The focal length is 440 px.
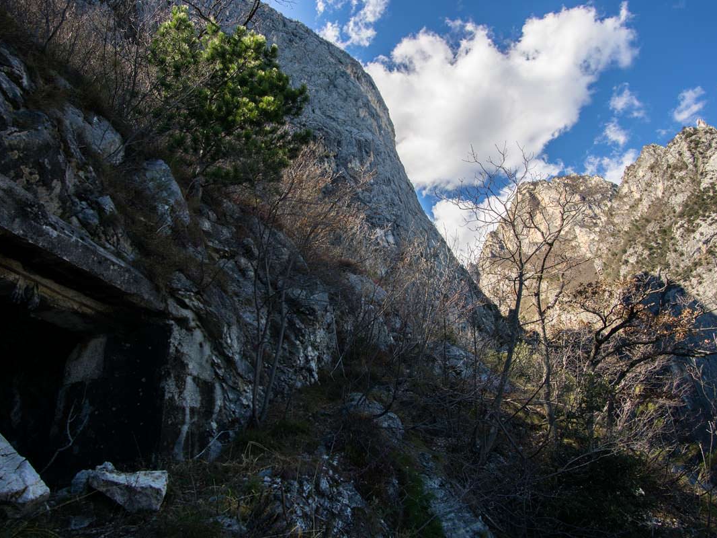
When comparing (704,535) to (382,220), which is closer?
(704,535)

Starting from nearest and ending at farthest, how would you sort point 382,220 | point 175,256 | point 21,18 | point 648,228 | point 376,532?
point 376,532, point 175,256, point 21,18, point 382,220, point 648,228

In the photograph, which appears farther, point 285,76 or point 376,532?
point 285,76

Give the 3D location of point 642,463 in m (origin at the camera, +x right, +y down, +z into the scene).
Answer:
(3.56, 2.45, 5.61)

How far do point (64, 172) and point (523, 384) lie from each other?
27.6 ft

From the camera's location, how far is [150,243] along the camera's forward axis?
15.3 ft

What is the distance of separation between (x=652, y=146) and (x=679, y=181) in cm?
852

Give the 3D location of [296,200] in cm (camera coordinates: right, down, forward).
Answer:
(-92, -100, 634)

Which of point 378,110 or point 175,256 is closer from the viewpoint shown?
point 175,256

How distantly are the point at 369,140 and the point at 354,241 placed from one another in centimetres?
1513

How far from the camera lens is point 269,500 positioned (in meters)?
3.62

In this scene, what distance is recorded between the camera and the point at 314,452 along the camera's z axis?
4.78 meters

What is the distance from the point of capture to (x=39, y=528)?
8.71 feet

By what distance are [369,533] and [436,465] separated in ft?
5.88

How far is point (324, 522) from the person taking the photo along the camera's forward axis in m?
3.76

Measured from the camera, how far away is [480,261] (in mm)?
7106

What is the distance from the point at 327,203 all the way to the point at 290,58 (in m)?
21.7

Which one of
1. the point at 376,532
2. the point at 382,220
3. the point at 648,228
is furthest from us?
the point at 648,228

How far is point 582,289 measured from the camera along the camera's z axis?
10.4 meters

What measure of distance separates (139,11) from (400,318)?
10.5 metres

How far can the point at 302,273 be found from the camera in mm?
7465

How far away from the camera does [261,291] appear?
6507mm

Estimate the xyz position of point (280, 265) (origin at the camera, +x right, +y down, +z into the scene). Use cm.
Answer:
(-130, -5, 723)
